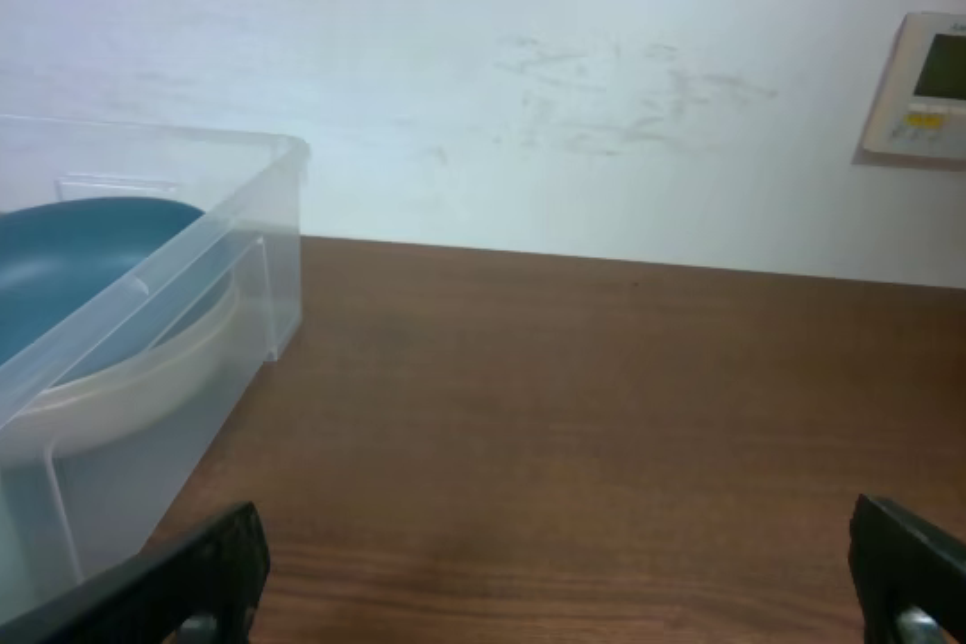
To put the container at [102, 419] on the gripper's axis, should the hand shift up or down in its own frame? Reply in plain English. In the end effector's frame, pointing straight at the container at [102, 419] requires the gripper to move down.
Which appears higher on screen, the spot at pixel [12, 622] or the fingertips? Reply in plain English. In the camera image, the fingertips appear higher than the spot at pixel [12, 622].
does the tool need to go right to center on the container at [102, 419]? no
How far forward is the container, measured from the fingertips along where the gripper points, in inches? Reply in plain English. Measured along the approach axis, the fingertips are short of the container by 4.8 inches.
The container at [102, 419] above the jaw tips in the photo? Yes.
